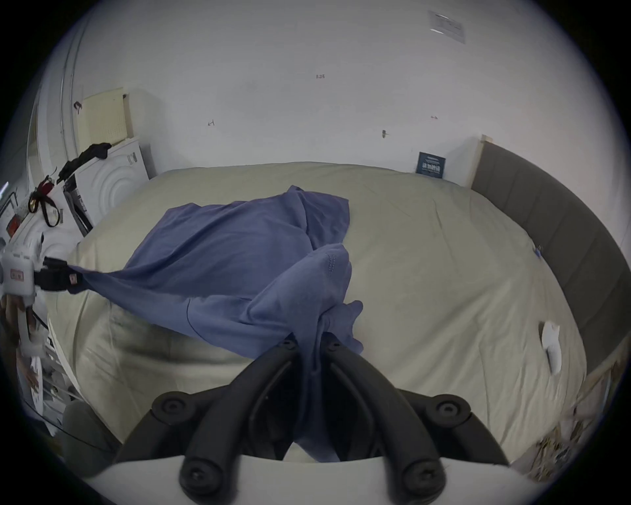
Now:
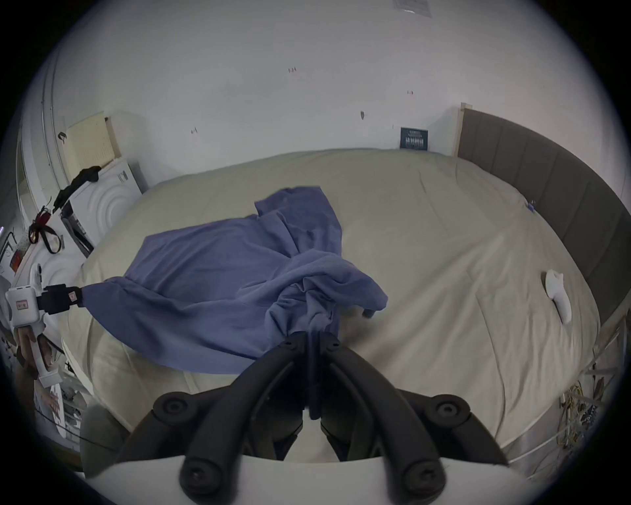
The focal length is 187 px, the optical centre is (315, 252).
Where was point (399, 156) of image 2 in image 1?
[415, 181]
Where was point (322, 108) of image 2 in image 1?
[345, 120]
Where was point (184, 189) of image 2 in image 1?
[193, 182]
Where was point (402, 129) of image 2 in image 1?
[421, 154]
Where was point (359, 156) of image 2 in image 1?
[376, 175]
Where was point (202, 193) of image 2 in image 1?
[212, 190]
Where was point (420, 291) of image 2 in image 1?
[429, 332]
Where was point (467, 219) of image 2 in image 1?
[477, 259]
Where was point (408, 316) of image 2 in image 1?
[415, 357]
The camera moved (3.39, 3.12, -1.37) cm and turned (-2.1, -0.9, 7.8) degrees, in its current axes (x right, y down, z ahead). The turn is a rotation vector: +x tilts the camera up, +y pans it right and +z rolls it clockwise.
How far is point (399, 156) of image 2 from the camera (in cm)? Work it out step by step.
Match in image 1: (415, 181)
Lens distortion: too large to triangulate
Depth by eye ≈ 72.1 cm
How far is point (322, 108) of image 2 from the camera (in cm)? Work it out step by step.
Match in image 1: (345, 120)
Lens distortion: too large to triangulate
Depth by eye ≈ 77.0 cm
